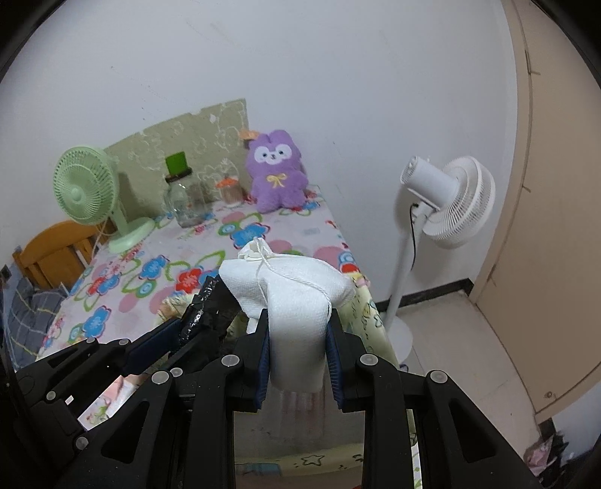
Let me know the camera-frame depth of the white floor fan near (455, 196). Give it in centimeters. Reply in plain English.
The distance from the camera to the white floor fan near (455, 196) is 49.3 cm.
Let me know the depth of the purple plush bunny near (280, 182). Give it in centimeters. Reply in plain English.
The distance from the camera to the purple plush bunny near (280, 182) is 50.3 cm.
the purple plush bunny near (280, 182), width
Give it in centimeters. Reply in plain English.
In reality, the purple plush bunny near (280, 182) is 12.2 cm wide.
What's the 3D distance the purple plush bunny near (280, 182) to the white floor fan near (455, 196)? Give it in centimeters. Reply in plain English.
The purple plush bunny near (280, 182) and the white floor fan near (455, 196) sit about 45.4 cm from each other.
